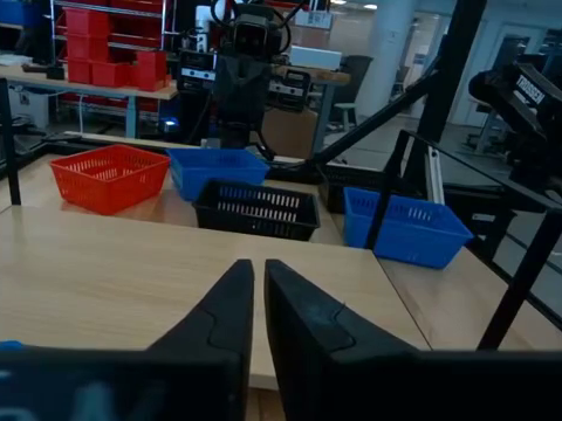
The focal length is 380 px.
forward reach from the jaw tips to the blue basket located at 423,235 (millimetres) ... 345
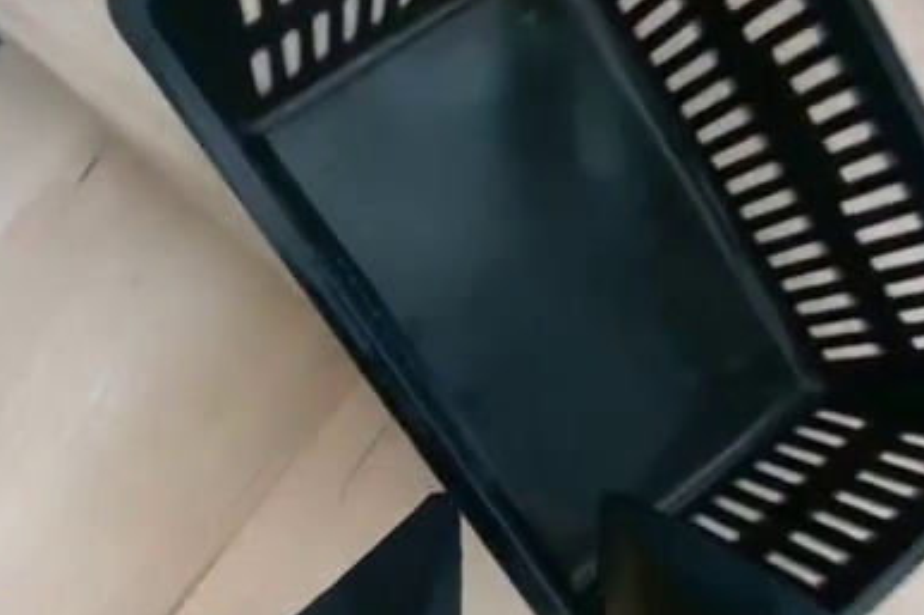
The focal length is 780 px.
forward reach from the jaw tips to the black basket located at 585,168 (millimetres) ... 106
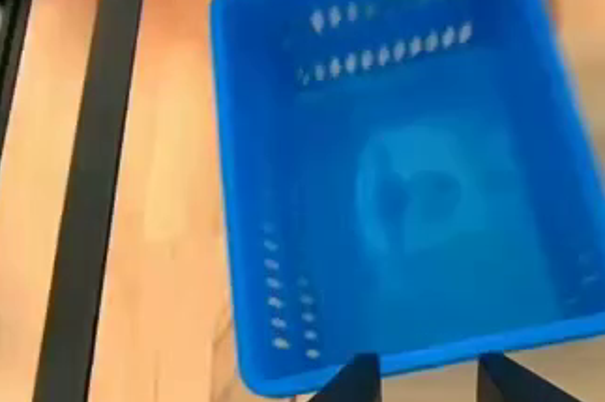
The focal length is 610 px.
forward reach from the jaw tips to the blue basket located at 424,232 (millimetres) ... 141
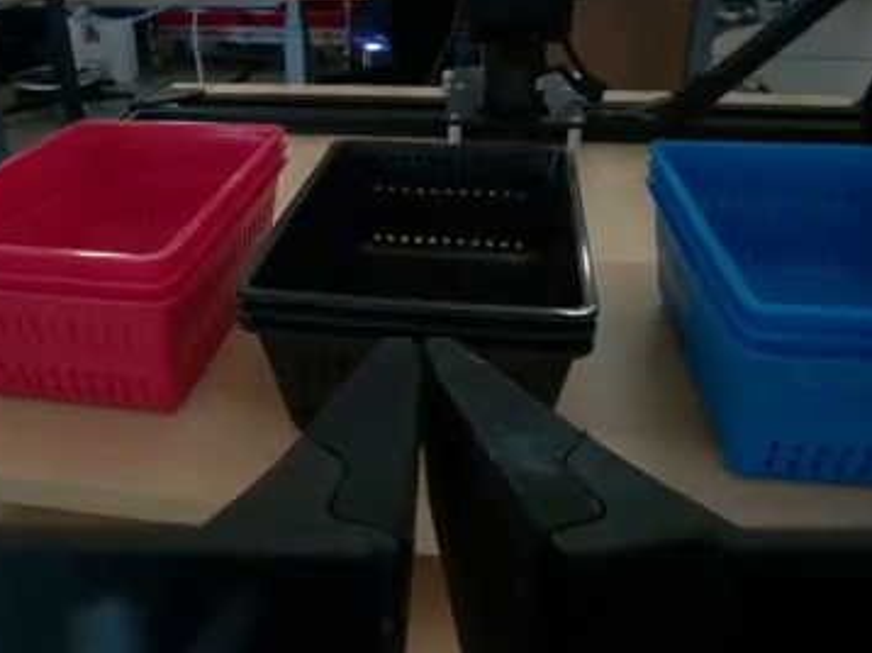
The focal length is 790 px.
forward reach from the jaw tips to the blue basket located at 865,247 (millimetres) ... 245
